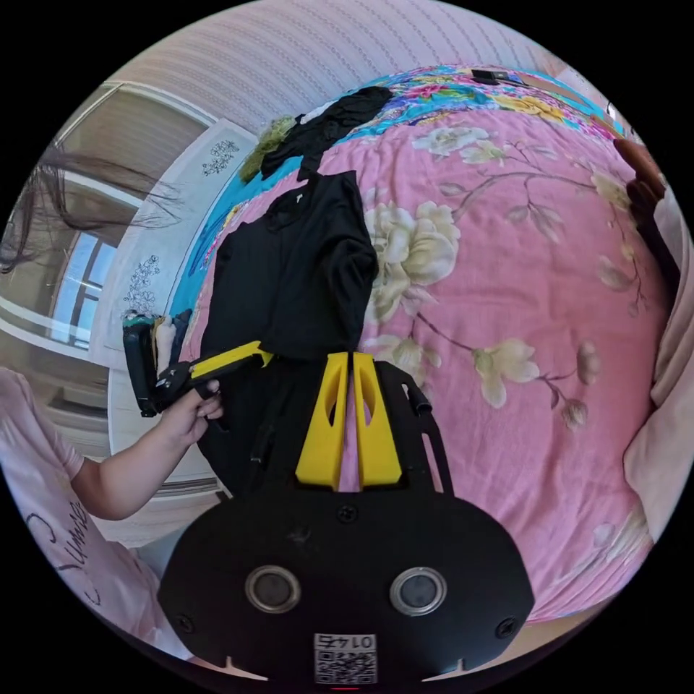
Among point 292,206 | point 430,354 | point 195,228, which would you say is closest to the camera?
point 430,354

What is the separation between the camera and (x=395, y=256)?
24.2 cm

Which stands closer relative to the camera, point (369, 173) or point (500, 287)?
point (500, 287)

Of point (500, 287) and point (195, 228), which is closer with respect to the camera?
point (500, 287)

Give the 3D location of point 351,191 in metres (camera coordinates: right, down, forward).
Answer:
(0.006, -0.284, 0.283)

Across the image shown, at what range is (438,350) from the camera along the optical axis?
18.7 cm

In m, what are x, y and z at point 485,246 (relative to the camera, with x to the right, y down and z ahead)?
(0.153, -0.122, 0.176)

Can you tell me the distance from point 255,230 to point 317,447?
1.927 feet

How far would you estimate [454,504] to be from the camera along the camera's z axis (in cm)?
4.4

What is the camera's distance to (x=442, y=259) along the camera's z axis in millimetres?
203

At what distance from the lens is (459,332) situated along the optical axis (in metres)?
0.177

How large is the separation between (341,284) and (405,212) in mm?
150

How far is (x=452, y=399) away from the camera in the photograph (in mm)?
168

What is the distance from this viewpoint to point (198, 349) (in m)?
0.541

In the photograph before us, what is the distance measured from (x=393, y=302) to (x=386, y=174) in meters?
0.262

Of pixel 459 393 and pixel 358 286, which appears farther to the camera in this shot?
pixel 358 286

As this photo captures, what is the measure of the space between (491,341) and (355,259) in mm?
190

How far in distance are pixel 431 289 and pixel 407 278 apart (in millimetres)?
36

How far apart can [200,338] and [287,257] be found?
43.1cm

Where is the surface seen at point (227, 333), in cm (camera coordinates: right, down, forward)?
(-27.1, -4.9, 40.6)

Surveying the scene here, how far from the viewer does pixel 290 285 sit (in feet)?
1.028

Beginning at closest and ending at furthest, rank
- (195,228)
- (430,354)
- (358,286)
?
(430,354), (358,286), (195,228)

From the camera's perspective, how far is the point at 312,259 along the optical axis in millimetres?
305
